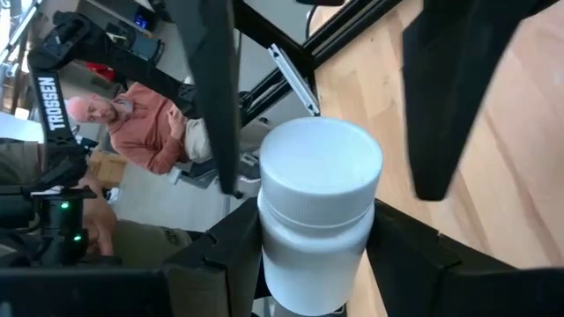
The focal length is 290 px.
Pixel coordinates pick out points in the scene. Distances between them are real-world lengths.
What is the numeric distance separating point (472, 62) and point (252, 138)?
4.698 feet

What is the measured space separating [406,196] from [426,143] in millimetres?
297

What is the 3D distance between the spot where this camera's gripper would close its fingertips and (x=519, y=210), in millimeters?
269

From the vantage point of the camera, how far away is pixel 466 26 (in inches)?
3.00

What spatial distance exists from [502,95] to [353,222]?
33.1 centimetres

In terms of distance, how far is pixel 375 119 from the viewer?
0.431 metres

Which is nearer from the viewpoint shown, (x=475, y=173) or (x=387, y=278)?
(x=387, y=278)

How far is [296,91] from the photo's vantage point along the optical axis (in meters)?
0.538

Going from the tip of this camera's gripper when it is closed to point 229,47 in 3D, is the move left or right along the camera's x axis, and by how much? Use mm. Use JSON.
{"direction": "left", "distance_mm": 25}

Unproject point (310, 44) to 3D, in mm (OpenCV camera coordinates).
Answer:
(56, -237, 583)

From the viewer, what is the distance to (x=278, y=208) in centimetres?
8.0

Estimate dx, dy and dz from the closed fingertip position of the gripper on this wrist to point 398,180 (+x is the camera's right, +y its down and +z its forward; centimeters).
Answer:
(14.1, 0.9, 26.3)

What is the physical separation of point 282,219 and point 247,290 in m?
0.022

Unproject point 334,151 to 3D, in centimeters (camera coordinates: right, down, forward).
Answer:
(1.5, -0.2, 8.1)

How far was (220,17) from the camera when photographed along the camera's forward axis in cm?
7.4

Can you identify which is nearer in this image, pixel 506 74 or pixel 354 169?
pixel 354 169

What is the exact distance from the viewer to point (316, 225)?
3.11 inches

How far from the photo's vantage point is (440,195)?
84 mm

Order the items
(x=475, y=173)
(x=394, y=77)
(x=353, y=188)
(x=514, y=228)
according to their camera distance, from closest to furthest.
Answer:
(x=353, y=188) → (x=514, y=228) → (x=475, y=173) → (x=394, y=77)

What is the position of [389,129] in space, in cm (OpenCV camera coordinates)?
(15.3, -4.3, 40.6)

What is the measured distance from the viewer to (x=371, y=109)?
1.451ft

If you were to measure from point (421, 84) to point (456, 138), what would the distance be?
0.025 metres

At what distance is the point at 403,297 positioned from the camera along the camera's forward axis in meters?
0.074

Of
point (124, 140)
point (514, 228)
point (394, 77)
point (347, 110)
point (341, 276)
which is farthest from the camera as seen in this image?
point (124, 140)

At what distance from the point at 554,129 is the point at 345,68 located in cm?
31.7

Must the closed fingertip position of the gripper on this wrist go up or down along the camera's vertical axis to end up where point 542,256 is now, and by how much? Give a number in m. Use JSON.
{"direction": "down", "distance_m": 0.067}

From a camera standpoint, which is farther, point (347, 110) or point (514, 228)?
point (347, 110)
